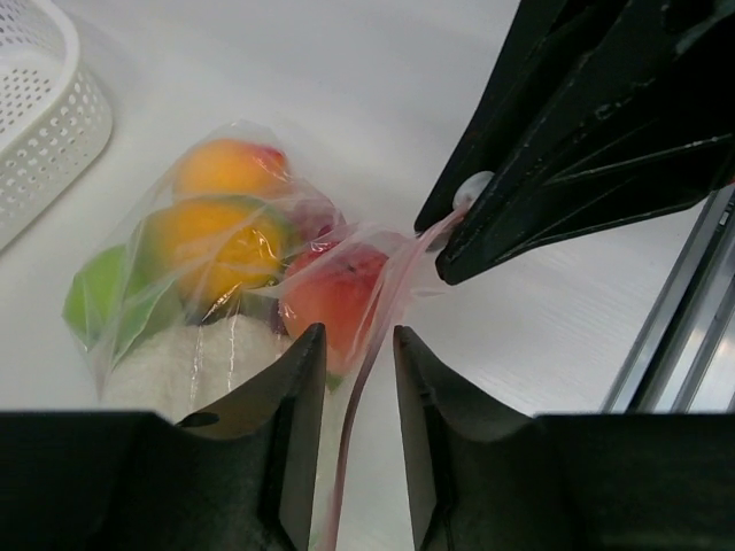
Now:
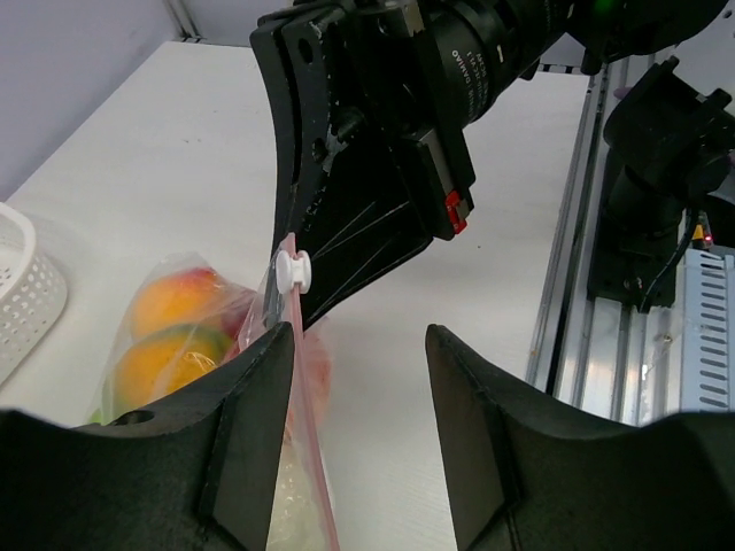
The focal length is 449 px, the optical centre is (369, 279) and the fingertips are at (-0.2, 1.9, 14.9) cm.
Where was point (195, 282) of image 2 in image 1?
[263, 159]
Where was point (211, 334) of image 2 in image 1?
[280, 219]
